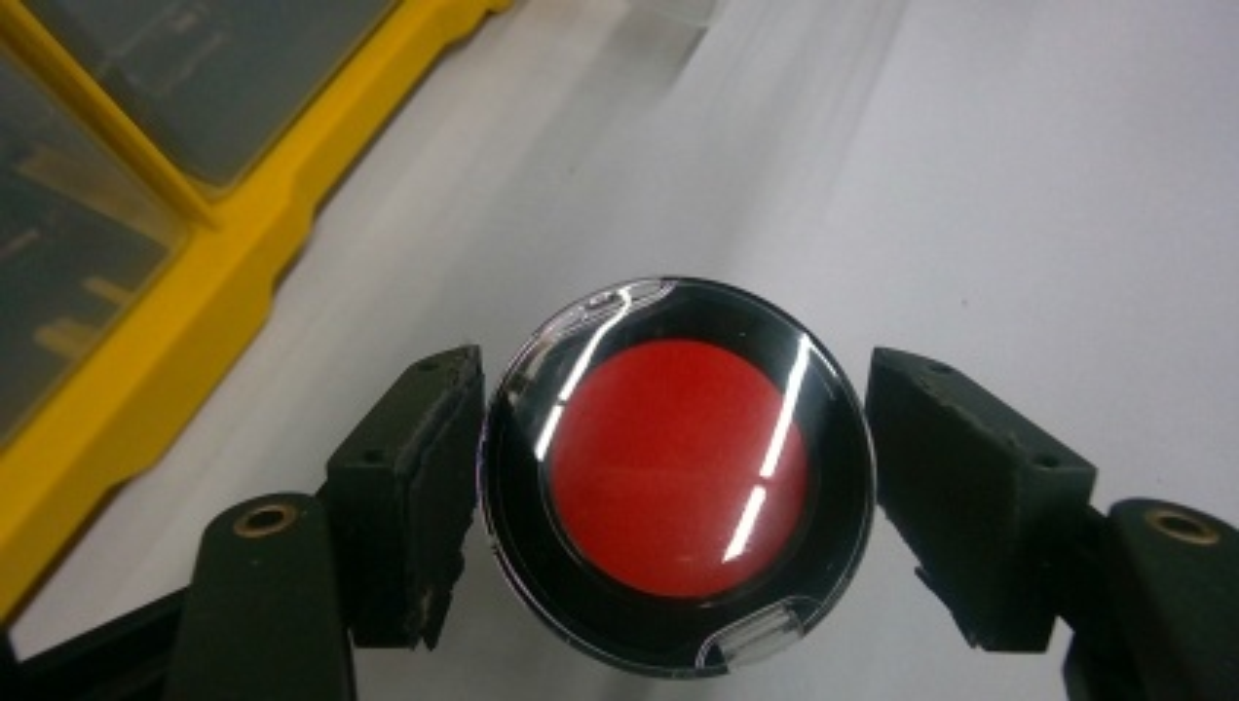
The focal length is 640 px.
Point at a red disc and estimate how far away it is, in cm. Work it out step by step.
Pixel: (676, 454)
Edge pixels: (559, 421), (798, 516)
Apparent size = sqrt((798 - 559)^2 + (516 - 421)^2) = 257 px
True size ≈ 3.4 cm
Distance = focal length * true size / apparent size = 640 * 3.4 / 257 = 8.5 cm
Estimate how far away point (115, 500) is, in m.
0.16
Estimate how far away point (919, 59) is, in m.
0.23
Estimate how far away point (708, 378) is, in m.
0.09
